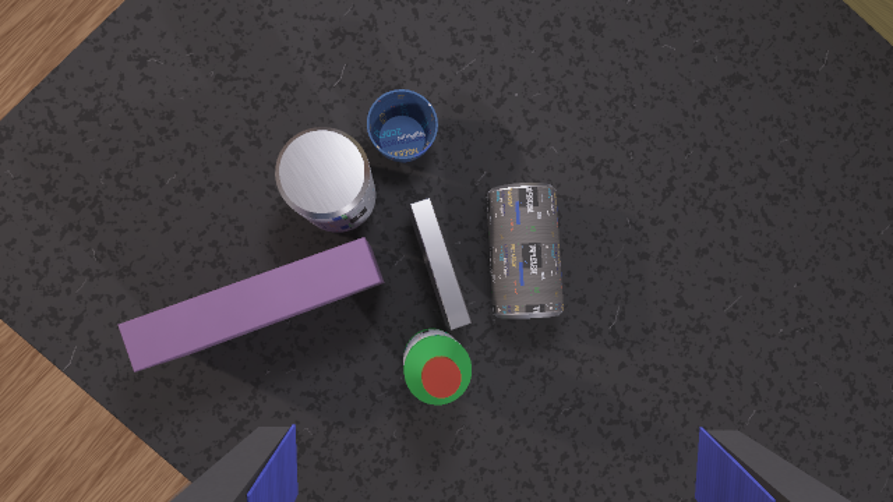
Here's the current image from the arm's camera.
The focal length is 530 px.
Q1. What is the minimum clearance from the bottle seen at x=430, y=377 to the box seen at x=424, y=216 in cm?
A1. 0.6

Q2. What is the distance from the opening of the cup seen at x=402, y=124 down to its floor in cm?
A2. 4.6

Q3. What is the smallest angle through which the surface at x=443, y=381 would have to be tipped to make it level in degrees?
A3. 0

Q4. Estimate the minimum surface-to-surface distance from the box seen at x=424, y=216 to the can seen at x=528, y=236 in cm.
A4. 2.6

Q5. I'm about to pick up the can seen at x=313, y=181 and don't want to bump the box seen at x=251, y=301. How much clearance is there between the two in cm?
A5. 2.2

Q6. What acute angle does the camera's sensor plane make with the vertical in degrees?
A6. 84

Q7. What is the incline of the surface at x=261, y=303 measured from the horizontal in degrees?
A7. 0

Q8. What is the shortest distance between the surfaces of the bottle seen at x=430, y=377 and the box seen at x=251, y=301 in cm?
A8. 5.9

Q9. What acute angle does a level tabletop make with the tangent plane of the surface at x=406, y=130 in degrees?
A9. 0

